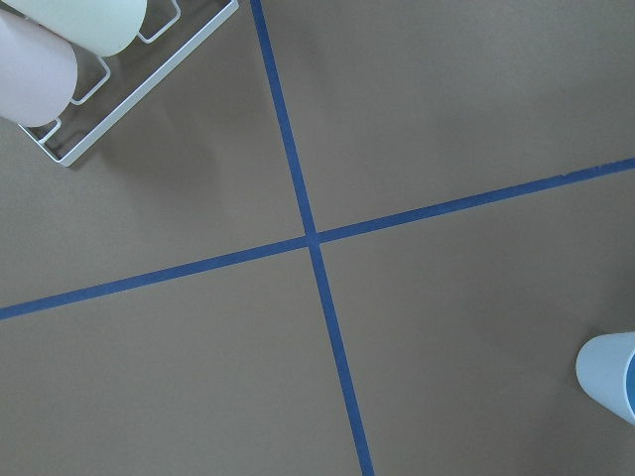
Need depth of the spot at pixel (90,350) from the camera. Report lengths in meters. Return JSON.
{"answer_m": 0.406}
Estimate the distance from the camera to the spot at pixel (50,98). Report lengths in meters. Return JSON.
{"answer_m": 0.336}
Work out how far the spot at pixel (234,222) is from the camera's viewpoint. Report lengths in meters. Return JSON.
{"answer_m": 0.418}
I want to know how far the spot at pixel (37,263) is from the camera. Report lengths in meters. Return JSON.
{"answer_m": 0.417}
